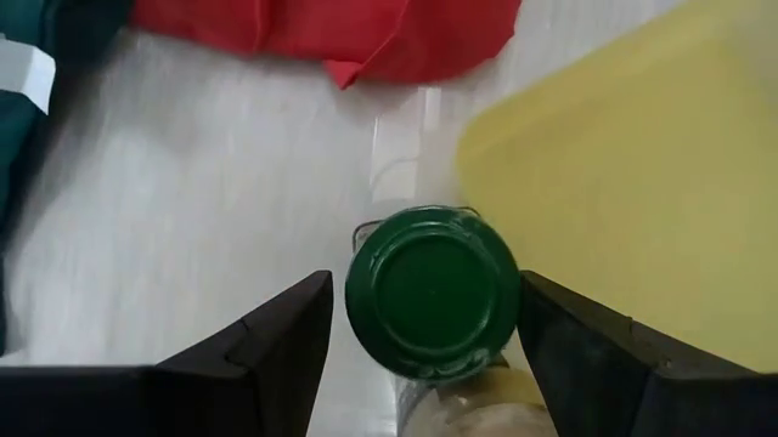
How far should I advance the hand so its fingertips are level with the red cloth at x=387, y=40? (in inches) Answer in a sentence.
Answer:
The forward distance from the fingertips along the tool axis to the red cloth at x=387, y=40 is 3.1 inches.
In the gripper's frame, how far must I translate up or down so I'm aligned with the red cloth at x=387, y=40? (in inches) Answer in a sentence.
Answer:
In the gripper's frame, the vertical correction needed to align with the red cloth at x=387, y=40 is 2.8 inches up.
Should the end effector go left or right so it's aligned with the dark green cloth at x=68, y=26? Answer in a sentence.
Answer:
To reach the dark green cloth at x=68, y=26, the hand has to go left.
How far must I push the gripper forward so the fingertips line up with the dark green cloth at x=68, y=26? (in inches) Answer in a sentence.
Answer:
Along where the gripper points, the separation between its tips and the dark green cloth at x=68, y=26 is 3.9 inches.
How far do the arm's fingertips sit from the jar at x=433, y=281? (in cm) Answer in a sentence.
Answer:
Measured from the fingertips, the jar at x=433, y=281 is 1.6 centimetres away.
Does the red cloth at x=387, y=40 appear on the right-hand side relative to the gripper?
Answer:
nope
